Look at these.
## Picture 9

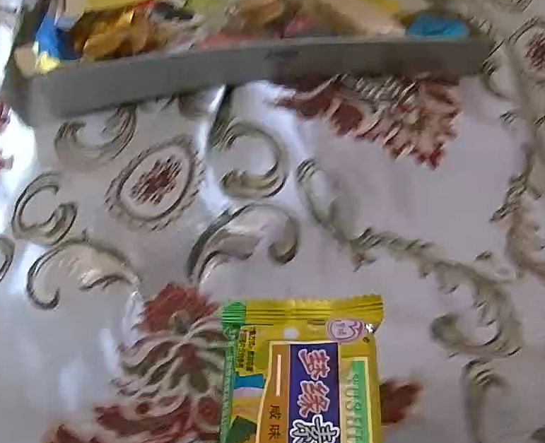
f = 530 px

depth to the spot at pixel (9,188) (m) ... 0.314
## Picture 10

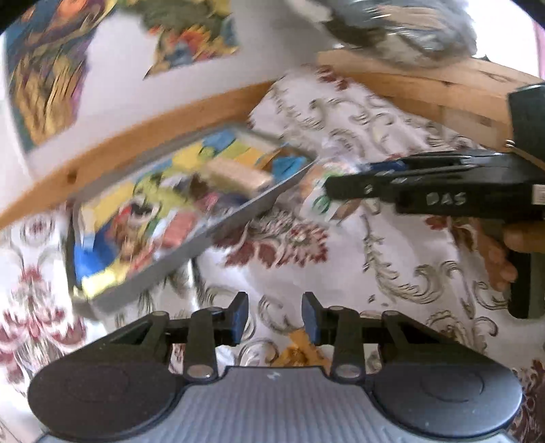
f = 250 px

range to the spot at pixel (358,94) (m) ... 0.361
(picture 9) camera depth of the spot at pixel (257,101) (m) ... 0.365
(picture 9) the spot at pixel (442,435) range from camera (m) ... 0.199
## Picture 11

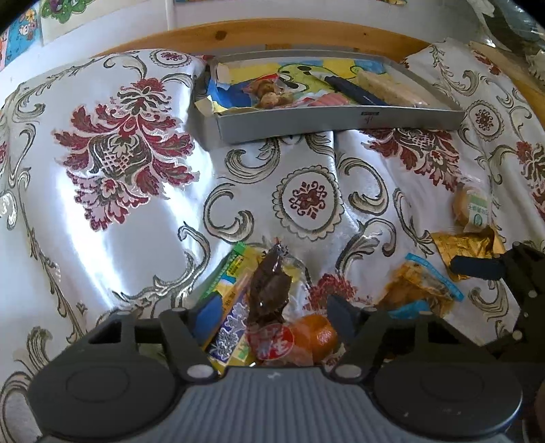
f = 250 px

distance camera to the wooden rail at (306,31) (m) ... 0.352
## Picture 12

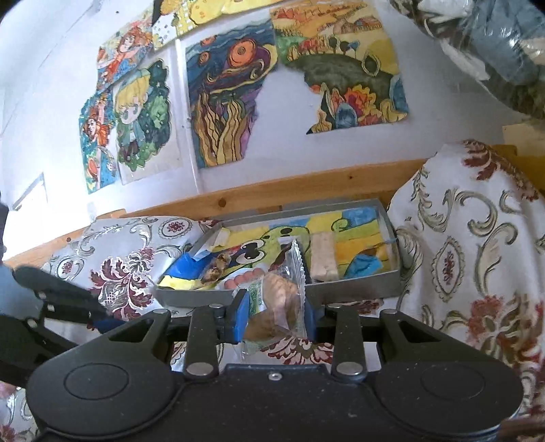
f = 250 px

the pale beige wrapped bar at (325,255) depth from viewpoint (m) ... 0.333
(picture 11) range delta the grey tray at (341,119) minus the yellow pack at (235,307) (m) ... 0.088
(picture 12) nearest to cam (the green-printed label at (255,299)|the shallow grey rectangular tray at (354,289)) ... green-printed label
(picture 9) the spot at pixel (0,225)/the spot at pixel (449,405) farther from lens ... spot at pixel (0,225)
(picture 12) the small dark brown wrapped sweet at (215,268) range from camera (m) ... 0.404
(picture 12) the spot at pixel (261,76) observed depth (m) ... 0.521
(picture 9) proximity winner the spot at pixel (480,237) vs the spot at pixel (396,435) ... spot at pixel (396,435)
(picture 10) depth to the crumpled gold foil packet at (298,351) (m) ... 0.236
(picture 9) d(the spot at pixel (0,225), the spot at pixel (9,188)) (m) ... 0.035
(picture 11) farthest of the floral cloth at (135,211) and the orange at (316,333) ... floral cloth
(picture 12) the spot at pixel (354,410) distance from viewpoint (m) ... 0.041
